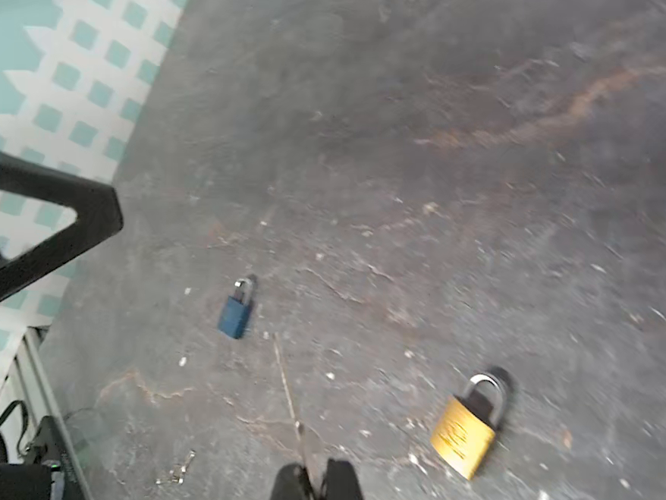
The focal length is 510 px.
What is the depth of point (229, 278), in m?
0.421
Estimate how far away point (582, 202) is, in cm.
23.6
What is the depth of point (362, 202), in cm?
33.9
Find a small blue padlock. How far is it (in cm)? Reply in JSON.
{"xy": [241, 300], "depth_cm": 39.7}
